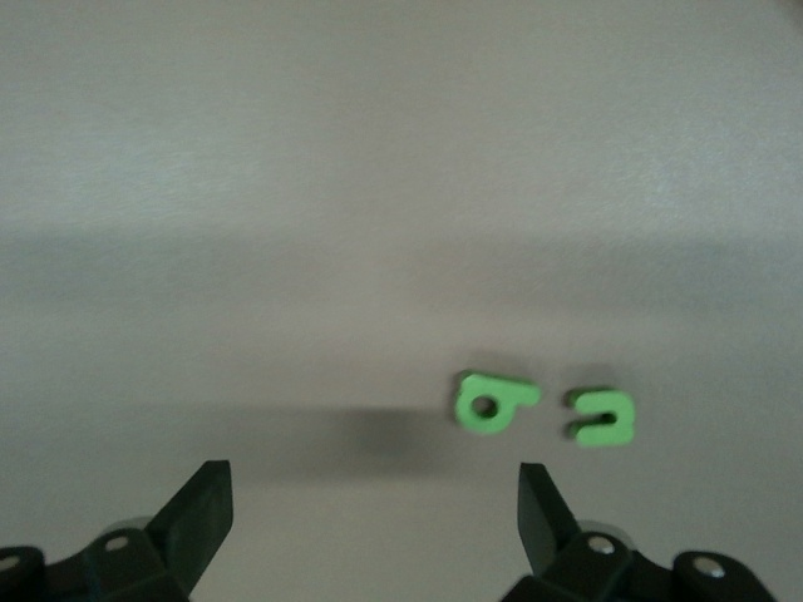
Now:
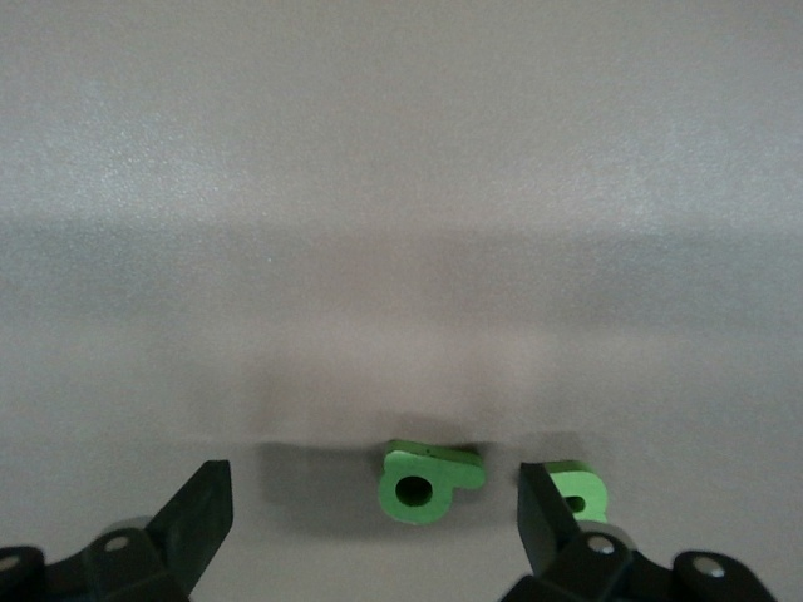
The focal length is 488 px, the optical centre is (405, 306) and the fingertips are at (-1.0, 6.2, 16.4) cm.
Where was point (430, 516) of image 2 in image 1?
[496, 427]
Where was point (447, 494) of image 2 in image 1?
[510, 409]
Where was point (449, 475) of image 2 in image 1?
[513, 394]
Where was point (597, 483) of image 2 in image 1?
[628, 402]
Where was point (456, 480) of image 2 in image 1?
[518, 398]
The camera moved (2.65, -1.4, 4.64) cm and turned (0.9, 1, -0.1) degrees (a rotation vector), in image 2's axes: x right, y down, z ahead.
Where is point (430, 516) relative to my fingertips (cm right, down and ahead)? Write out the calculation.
Same point in image 1: (496, 427)
Lens distortion: small
With the camera's turn undone = (496, 427) rotated by (-0.9, -1, 0.1) degrees = (487, 435)
Disparity in y = 435 - 516 = -81 px
Pixels from centre = 435 - 306 = 129 px
Depth = (focal length · move down - pixels from centre · move ahead) / disparity = (488 · (-1.4) - 129 · 4.64) / (-81) = (-683.2 - 598.56) / (-81) = -1281.76 / (-81) = 15.8 cm
Right of the camera = (x - centre x) · depth / focal length = (430 - 405) · 15.8 / 488 = 0.8 cm
Down from the camera = (y - centre y) · depth / focal length = (516 - 306) · 15.8 / 488 = 6.8 cm
Offset = (right, down, depth) - fingertips = (0.8, 6.8, 15.8) - (-1.0, 6.2, 16.4) = (1.8, 0.6, -0.6) cm
Between the fingers? yes
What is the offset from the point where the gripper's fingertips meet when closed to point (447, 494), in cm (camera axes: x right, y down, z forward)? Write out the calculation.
Same point in image 1: (510, 409)
Lens distortion: small
With the camera's turn undone = (510, 409) rotated by (-0.9, -1, 0.1) degrees = (501, 417)
Disparity in y = 417 - 494 = -77 px
Pixels from centre = 417 - 306 = 111 px
Depth = (focal length · move down - pixels from centre · move ahead) / disparity = (488 · (-1.4) - 111 · 4.64) / (-77) = (-683.2 - 515.04) / (-77) = -1198.24 / (-77) = 15.6 cm
Right of the camera = (x - centre x) · depth / focal length = (447 - 405) · 15.6 / 488 = 1.3 cm
Down from the camera = (y - centre y) · depth / focal length = (494 - 306) · 15.6 / 488 = 6.0 cm
Offset = (right, down, depth) - fingertips = (1.3, 6.0, 15.6) - (-1.0, 6.2, 16.4) = (2.3, -0.2, -0.8) cm
Between the fingers? maybe
